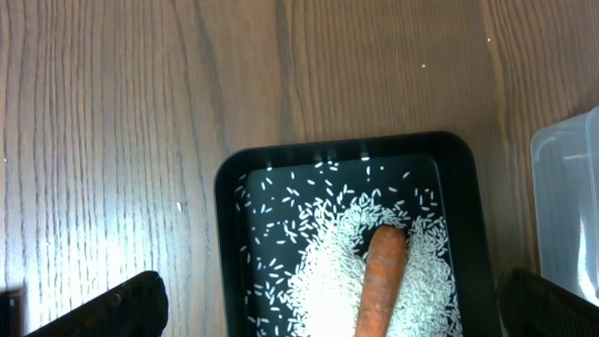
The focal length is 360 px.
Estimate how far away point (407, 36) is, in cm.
31.8
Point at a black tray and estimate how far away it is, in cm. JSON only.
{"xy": [432, 155], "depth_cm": 29.9}
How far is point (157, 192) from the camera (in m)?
0.265
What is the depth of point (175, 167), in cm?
27.0
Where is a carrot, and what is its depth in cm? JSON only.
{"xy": [388, 244], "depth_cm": 26.4}
